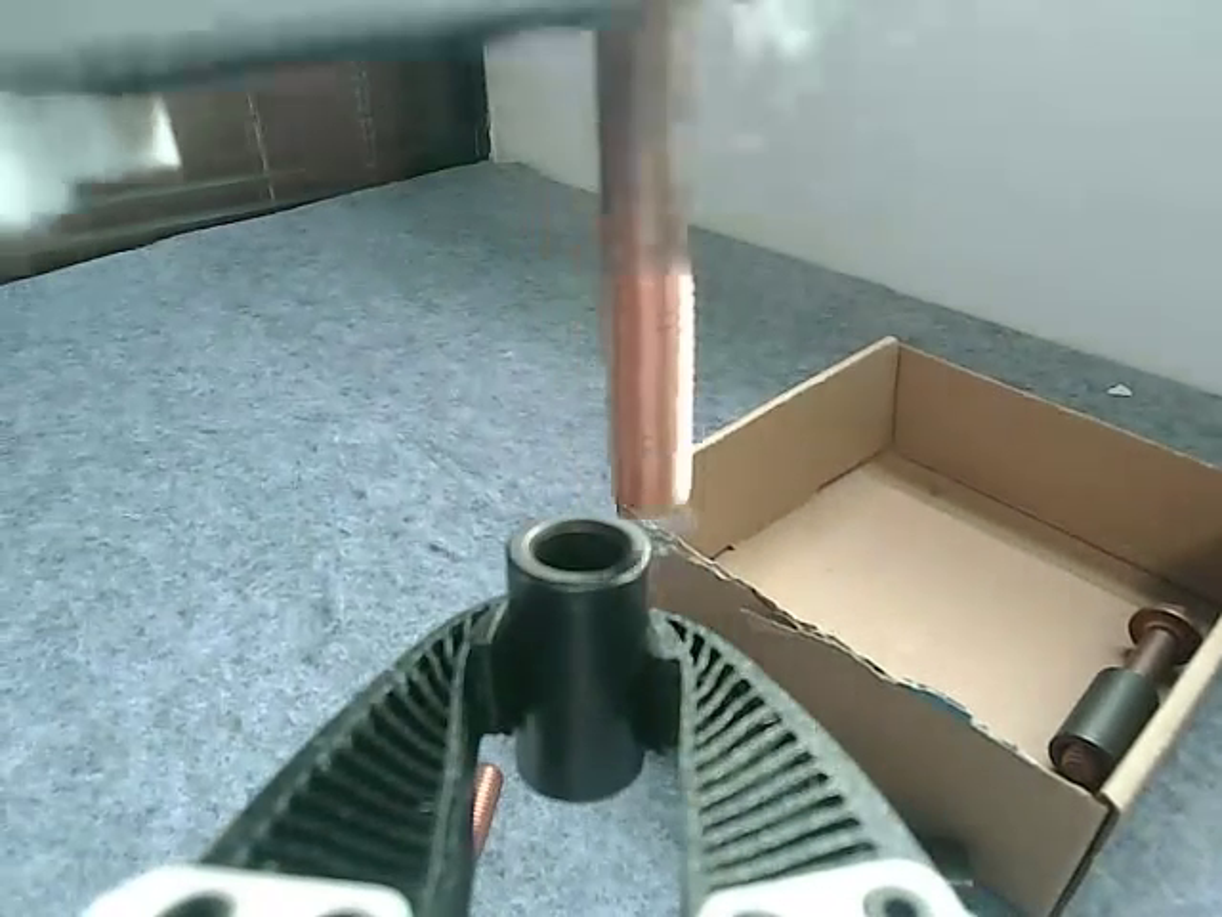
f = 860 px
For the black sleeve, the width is 1.9 centimeters.
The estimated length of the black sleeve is 3.7 centimeters.
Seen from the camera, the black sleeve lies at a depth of 10.4 centimeters.
